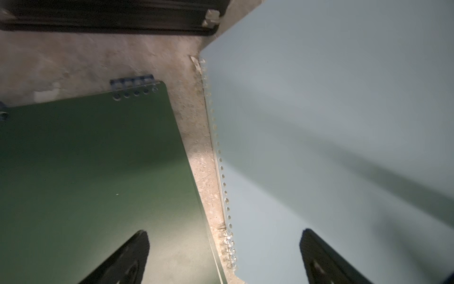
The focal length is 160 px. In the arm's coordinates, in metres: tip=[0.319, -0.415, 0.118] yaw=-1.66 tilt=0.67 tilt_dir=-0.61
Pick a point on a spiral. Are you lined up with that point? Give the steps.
Spiral: pixel (229, 242)
Going straight down, the gripper lands at: (192, 198)
Offset right in the picture: about 0.048 m
Offset up in the picture: about -0.055 m
Picture right, in the arm's axes = (cos(yaw), sin(yaw)) = (cos(-1.66), sin(-1.66)) = (-0.089, -0.996)
Picture up, in the arm's axes = (-sin(yaw), cos(yaw)) = (0.996, -0.089)
Move = offset right * picture right + offset up * picture up = 0.048 * (-0.089, -0.996) + (-0.055) * (0.996, -0.089) = (-0.059, -0.043) m
Target = tip + move = (0.319, -0.415) + (-0.059, -0.043) = (0.260, -0.458) m
Length of the move = sqrt((-0.059)^2 + (-0.043)^2) = 0.073 m
Lined up (within 0.02 m)? 0.073 >= 0.02, so no
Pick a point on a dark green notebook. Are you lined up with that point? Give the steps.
Dark green notebook: pixel (98, 172)
Going straight down, the gripper lands at: (192, 198)
Offset right in the picture: about -0.095 m
Offset up in the picture: about 0.032 m
Picture right, in the arm's axes = (cos(yaw), sin(yaw)) = (cos(-1.66), sin(-1.66)) = (-0.089, -0.996)
Picture up, in the arm's axes = (-sin(yaw), cos(yaw)) = (0.996, -0.089)
Move = offset right * picture right + offset up * picture up = -0.095 * (-0.089, -0.996) + 0.032 * (0.996, -0.089) = (0.040, 0.092) m
Target = tip + move = (0.319, -0.415) + (0.040, 0.092) = (0.359, -0.323) m
Length of the move = sqrt(0.040^2 + 0.092^2) = 0.100 m
Lined up (within 0.02 m)? 0.100 >= 0.02, so no
